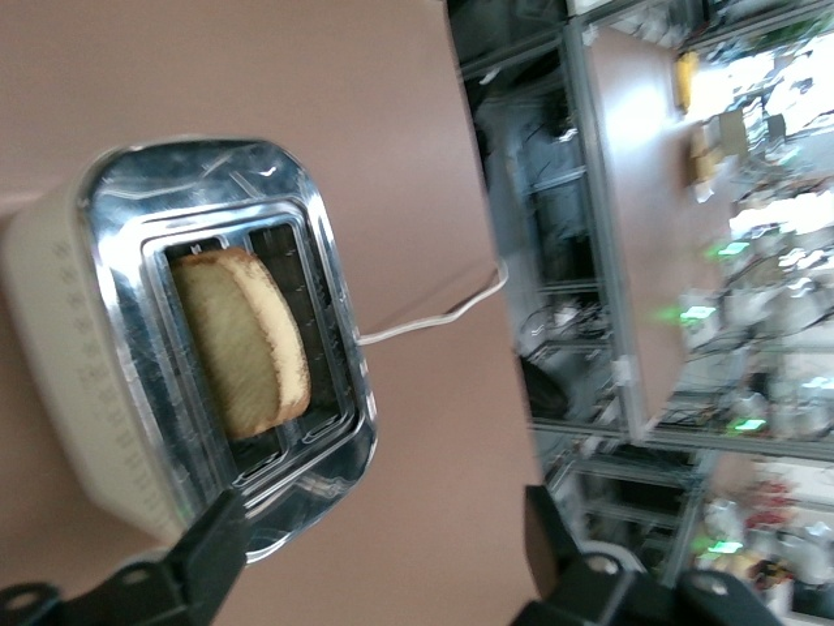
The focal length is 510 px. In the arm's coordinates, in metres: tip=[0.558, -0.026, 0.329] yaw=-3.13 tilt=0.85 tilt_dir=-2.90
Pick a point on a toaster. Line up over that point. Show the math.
Toaster: pixel (91, 253)
Where the gripper would land: (184, 441)
Error right in the picture ≈ -0.045 m
Error up in the picture ≈ 0.096 m
Picture right, in the arm's axes = (cos(yaw), sin(yaw)) = (cos(-3.13), sin(-3.13)) = (-1.000, -0.012)
Picture up, in the arm's axes = (-sin(yaw), cos(yaw)) = (0.012, -1.000)
Move = error right * picture right + error up * picture up = -0.045 * (-1.000, -0.012) + 0.096 * (0.012, -1.000) = (0.046, -0.095) m
New position = tip + move = (0.558, -0.026) + (0.046, -0.095) = (0.604, -0.121) m
Length of the move = sqrt(0.046^2 + (-0.095)^2) = 0.106 m
Lined up already (within 0.02 m)? 0.106 >= 0.02, so no
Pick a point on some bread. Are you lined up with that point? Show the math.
Bread: pixel (239, 316)
Where the gripper would land: (184, 441)
Error right in the picture ≈ 0.016 m
Error up in the picture ≈ 0.066 m
Picture right, in the arm's axes = (cos(yaw), sin(yaw)) = (cos(-3.13), sin(-3.13)) = (-1.000, -0.012)
Picture up, in the arm's axes = (-sin(yaw), cos(yaw)) = (0.012, -1.000)
Move = error right * picture right + error up * picture up = 0.016 * (-1.000, -0.012) + 0.066 * (0.012, -1.000) = (-0.015, -0.066) m
New position = tip + move = (0.558, -0.026) + (-0.015, -0.066) = (0.543, -0.092) m
Length of the move = sqrt((-0.015)^2 + (-0.066)^2) = 0.068 m
Lined up (within 0.02 m)? 0.068 >= 0.02, so no
